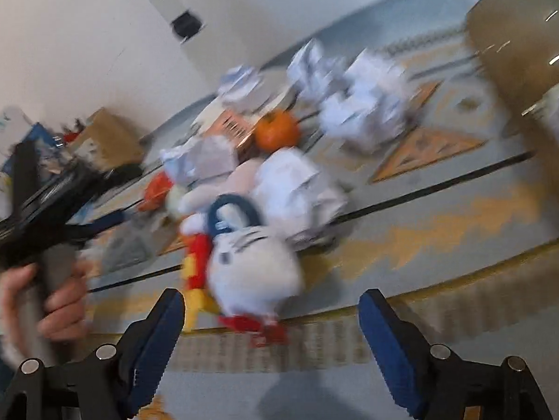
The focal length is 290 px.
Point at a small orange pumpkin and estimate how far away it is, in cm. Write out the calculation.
Location: (277, 129)
Opposite edges: (253, 137), (298, 124)
Span in the image = sqrt((298 - 253)**2 + (137 - 124)**2) = 47 px
Real span ~ 3.8 cm
Distance = focal length * real span / span in the image = 290 * 3.8 / 47 = 23.4 cm
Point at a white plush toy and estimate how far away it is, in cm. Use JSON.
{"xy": [251, 265], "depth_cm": 12.6}
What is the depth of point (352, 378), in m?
0.115
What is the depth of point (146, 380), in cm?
6.6
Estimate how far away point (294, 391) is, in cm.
12.4
